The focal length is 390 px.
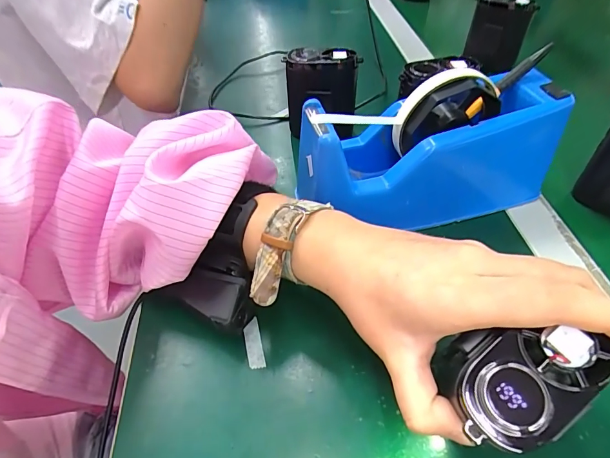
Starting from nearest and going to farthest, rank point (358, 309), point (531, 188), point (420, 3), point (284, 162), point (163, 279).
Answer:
point (358, 309), point (163, 279), point (531, 188), point (284, 162), point (420, 3)

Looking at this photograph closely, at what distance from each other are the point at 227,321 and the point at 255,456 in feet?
0.242

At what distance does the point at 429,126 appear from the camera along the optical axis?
0.962 feet

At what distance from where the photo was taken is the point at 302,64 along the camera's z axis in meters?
0.364

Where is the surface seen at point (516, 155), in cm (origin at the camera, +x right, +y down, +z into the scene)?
(16.7, -5.8, 30.5)

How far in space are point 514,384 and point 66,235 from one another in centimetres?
25.1

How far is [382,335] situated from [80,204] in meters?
0.195

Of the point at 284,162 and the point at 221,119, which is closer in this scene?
the point at 221,119

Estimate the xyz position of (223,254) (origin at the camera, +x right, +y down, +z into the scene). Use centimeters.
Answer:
(-5.2, 1.6, 24.5)

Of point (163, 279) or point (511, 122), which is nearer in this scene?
point (163, 279)

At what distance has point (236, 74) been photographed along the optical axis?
1.745 feet

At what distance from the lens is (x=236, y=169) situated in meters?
0.240

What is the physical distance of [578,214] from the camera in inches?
14.16

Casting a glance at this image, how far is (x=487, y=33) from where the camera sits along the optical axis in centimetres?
49.0

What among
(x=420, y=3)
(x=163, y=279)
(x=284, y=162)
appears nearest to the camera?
(x=163, y=279)

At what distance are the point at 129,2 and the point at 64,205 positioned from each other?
0.234 meters

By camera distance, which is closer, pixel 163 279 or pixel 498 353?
pixel 498 353

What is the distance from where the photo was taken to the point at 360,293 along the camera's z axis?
19.3 cm

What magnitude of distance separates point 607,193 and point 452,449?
0.251 metres

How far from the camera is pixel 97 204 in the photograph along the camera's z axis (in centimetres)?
24.7

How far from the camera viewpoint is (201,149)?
24.8cm

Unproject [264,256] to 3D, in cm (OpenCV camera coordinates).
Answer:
(-2.4, 1.6, 22.3)

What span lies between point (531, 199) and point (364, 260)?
0.744ft
